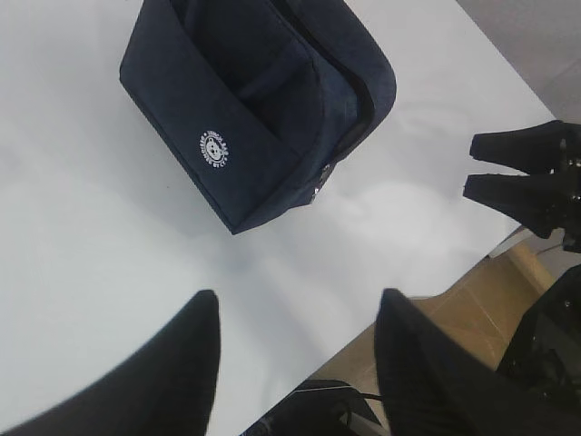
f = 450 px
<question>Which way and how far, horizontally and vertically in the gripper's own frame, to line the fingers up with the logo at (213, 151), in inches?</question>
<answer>left 3.2 inches, down 1.4 inches</answer>
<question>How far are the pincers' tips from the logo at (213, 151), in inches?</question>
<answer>approximately 13.5 inches</answer>
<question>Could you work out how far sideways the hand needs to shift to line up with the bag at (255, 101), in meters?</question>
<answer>left 0.036 meters</answer>
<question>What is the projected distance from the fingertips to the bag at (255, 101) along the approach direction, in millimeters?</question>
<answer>approximately 300 millimeters</answer>
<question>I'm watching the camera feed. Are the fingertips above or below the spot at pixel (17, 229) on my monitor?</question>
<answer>below</answer>
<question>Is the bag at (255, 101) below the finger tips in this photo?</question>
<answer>no</answer>
